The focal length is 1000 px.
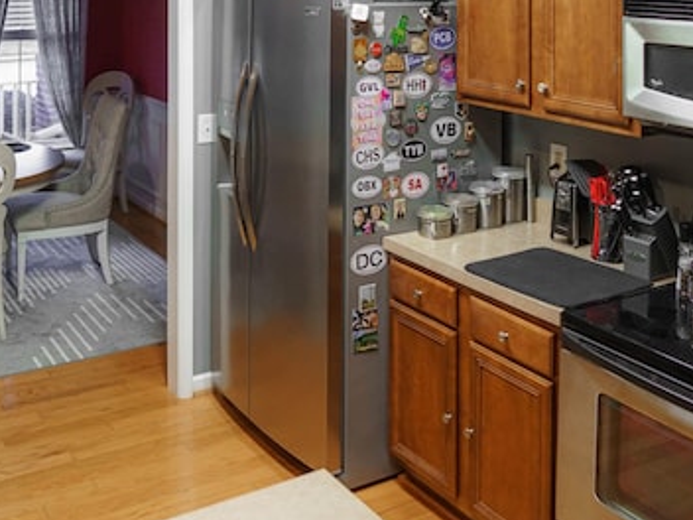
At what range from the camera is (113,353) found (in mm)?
4785

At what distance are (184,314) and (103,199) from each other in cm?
160

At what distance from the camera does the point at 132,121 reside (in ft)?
23.9

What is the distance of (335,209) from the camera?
333 cm

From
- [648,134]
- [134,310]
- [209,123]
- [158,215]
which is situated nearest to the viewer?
[648,134]

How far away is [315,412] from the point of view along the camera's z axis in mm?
3524

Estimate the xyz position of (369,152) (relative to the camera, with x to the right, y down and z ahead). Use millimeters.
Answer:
(75, -355, 3297)

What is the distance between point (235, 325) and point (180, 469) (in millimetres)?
620

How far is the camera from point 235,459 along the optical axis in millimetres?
3776

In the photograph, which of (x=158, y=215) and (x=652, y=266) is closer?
(x=652, y=266)

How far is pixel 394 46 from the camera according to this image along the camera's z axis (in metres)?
3.26

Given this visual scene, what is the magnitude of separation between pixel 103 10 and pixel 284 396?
4.60 metres

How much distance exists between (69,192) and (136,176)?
1.63 metres

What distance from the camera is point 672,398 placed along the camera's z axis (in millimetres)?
2350

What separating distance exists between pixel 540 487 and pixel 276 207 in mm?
1379

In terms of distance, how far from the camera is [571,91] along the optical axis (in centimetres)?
292

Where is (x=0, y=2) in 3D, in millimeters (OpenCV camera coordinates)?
(-2321, -1725, 6629)

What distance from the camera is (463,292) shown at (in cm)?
306

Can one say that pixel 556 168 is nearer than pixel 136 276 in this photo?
Yes

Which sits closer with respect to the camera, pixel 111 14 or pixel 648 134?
pixel 648 134

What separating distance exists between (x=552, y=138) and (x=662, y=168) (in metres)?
0.50

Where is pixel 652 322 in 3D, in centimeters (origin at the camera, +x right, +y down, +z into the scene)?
(77, 16, 255)

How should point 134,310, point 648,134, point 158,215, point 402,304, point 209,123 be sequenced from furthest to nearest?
point 158,215, point 134,310, point 209,123, point 402,304, point 648,134
